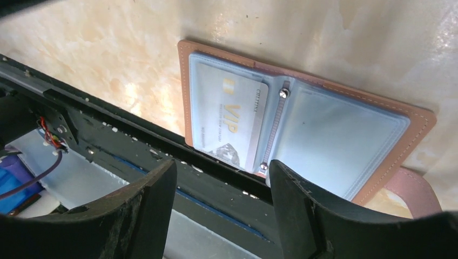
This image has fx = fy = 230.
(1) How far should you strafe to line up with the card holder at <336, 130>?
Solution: 6.9 cm to the right
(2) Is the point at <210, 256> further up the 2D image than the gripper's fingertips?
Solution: no
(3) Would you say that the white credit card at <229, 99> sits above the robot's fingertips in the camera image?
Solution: yes
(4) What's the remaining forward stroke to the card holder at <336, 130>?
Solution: 1.0 cm
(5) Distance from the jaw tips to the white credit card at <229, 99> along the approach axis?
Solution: 4.4 cm
